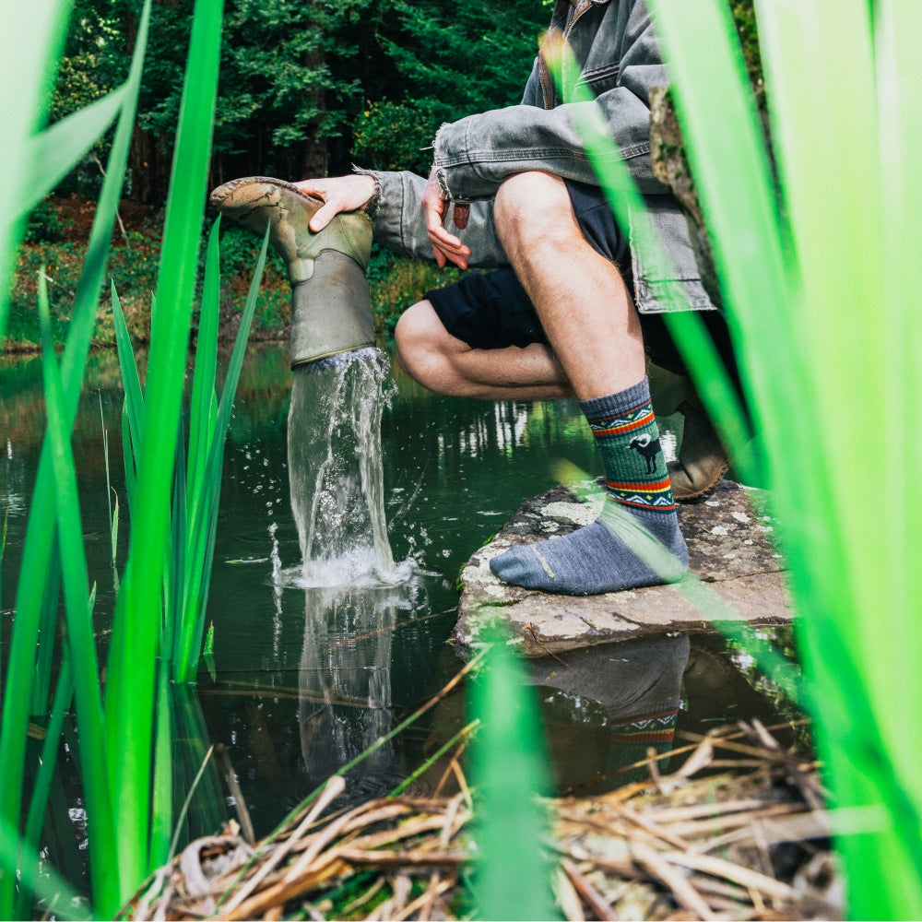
Which object has the greater depth, the stone slab or the green rubber boot @ [310, 263]?
green rubber boot
how far between the stone slab @ [641, 610] and the green rubber boot @ [310, 263]
Report lengths in feet.
2.3
From this vantage point, how far off is the tall grass blade @ [80, 620] in feet?
3.2
